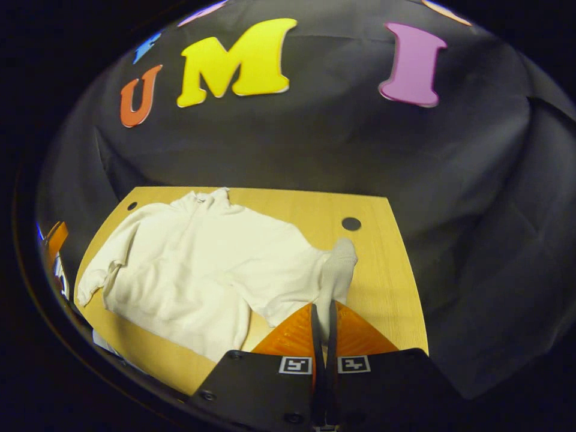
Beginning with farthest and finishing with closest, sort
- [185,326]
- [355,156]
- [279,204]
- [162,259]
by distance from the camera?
[279,204] > [355,156] > [162,259] > [185,326]

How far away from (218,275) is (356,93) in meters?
0.573

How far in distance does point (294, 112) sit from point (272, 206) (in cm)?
32.1

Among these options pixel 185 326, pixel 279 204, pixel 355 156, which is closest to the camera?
pixel 185 326

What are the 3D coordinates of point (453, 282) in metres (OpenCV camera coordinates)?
(0.588, 0.281, 0.465)

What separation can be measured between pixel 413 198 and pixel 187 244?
68.7 centimetres

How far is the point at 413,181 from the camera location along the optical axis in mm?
496

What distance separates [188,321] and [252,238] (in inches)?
11.00

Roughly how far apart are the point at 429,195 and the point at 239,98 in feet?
2.190

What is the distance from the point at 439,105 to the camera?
299mm

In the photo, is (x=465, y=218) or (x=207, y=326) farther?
(x=465, y=218)

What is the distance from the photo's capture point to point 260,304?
0.333 metres

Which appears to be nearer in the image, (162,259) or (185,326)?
(185,326)

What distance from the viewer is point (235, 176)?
643 millimetres

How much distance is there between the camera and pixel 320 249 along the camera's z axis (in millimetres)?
447

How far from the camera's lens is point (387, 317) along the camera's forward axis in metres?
0.293

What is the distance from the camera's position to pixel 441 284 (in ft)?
1.746

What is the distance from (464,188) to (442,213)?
13.5 centimetres

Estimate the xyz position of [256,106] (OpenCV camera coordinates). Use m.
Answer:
(-0.100, -0.330, 0.438)

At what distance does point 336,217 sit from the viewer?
1.781 ft

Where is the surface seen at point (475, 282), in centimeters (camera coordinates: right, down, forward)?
(58.4, 24.7, 35.6)

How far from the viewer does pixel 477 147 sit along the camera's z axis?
12.75 inches

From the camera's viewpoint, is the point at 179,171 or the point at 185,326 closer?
the point at 185,326
